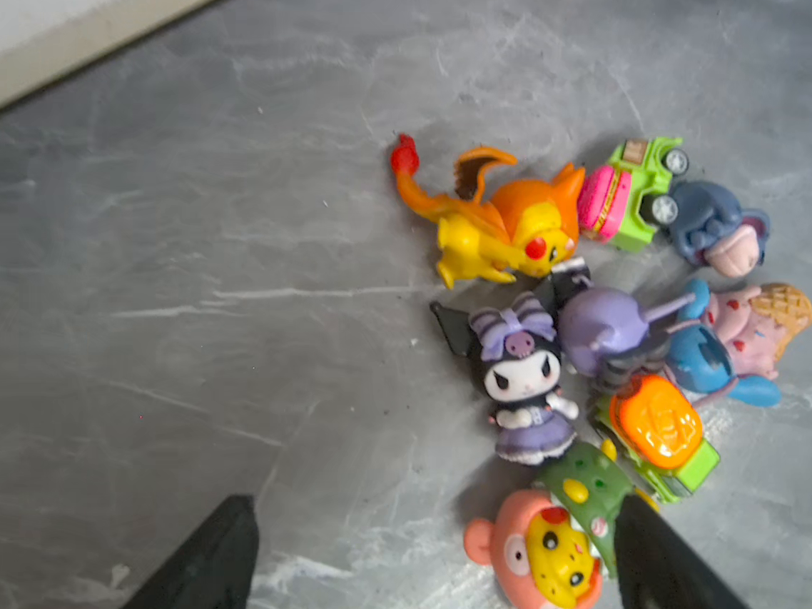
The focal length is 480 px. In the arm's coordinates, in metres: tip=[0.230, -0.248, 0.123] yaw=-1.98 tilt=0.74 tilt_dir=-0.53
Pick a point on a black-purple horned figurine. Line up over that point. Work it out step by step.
Black-purple horned figurine: pixel (506, 339)
Going straight down, the gripper lands at: (409, 452)
Gap right in the picture ≈ 0.035 m
Gap up in the picture ≈ 0.040 m
Picture right, in the arm's axes = (cos(yaw), sin(yaw)) = (cos(-1.98), sin(-1.98)) = (-0.398, -0.917)
Picture up, in the arm's axes = (-sin(yaw), cos(yaw)) = (0.917, -0.398)
Move = gap right × picture right + gap up × picture up = 0.035 × (-0.398, -0.917) + 0.040 × (0.917, -0.398) = (0.023, -0.048) m
Target = tip + move = (0.230, -0.248) + (0.023, -0.048) = (0.253, -0.296) m
Distance to move = √(0.023² + (-0.048)²) = 0.053 m
Lined up before the move (within 0.02 m)? 0.053 ≥ 0.02, so no
